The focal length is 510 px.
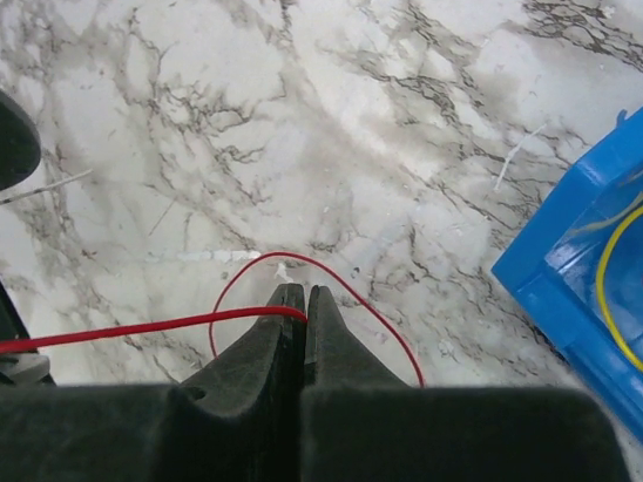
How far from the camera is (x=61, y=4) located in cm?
41.2

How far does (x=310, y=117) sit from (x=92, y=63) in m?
0.198

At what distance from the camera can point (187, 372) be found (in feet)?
1.014

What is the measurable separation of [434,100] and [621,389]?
0.168 meters

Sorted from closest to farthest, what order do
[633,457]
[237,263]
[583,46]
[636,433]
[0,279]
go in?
[636,433] < [633,457] < [583,46] < [237,263] < [0,279]

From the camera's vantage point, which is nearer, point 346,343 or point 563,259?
point 346,343

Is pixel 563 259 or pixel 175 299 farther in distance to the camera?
pixel 175 299

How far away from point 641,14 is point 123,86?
0.325m

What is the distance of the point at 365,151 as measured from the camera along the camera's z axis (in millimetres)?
285

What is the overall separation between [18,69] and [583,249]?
0.444m

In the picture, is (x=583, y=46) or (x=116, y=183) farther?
(x=116, y=183)

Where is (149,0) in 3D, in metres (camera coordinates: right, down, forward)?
(-0.127, -0.178, 0.373)

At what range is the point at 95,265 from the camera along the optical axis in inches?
13.85

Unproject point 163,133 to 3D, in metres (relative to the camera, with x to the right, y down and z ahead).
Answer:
(-0.107, -0.074, 0.346)

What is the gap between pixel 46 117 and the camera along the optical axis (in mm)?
397

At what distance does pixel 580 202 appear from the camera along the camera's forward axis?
143mm

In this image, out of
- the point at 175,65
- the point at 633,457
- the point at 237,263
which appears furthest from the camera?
the point at 175,65

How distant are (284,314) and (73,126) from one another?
1.108 ft

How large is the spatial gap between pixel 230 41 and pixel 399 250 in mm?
184

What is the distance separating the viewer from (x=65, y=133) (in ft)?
1.265

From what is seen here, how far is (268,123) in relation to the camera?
31.4 centimetres

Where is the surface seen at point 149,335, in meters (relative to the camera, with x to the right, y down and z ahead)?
(-0.109, 0.060, 0.324)

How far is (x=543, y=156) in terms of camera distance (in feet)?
0.811
